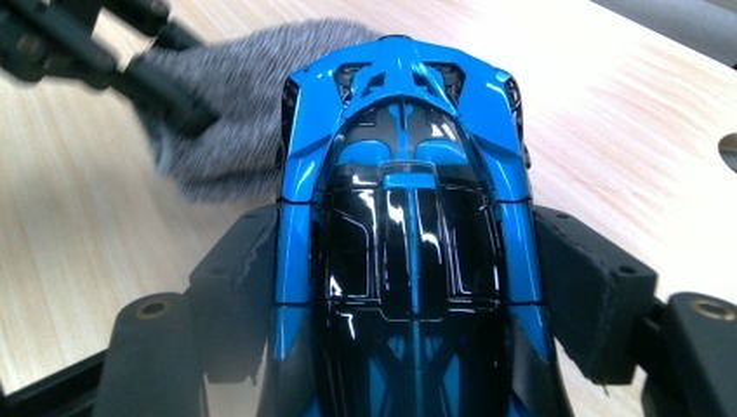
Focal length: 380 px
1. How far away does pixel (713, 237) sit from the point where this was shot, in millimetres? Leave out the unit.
222
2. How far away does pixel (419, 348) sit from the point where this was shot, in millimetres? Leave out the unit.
74
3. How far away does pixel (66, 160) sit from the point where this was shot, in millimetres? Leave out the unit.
258
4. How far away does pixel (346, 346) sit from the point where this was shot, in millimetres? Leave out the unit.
75
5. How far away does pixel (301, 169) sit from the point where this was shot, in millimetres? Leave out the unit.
85
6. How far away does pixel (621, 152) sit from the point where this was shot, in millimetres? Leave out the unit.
258
